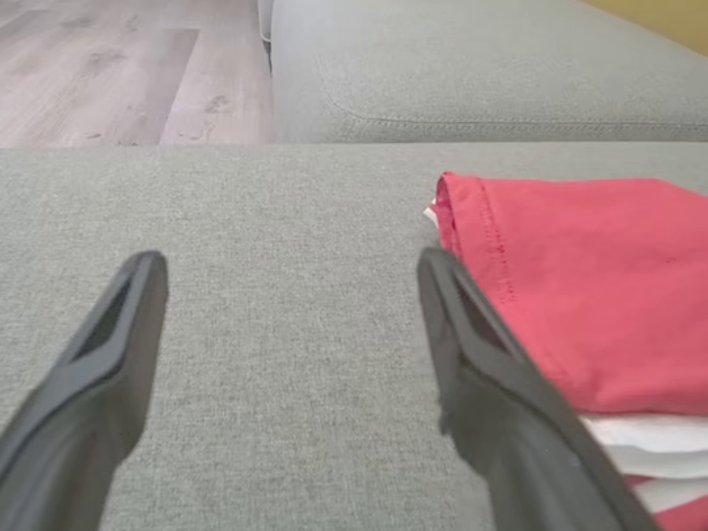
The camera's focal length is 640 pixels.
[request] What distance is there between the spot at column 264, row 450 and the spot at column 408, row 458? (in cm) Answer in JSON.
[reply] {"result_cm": 4.7}
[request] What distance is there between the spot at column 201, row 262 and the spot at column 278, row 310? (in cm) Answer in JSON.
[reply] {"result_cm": 5.2}
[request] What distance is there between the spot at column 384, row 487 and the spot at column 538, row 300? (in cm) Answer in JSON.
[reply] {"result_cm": 9.4}
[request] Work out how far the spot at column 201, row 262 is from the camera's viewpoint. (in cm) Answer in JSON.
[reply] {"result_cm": 29.8}
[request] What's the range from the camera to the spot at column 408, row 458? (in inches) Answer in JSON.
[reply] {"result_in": 8.6}
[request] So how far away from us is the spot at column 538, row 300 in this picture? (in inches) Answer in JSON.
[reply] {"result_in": 10.0}
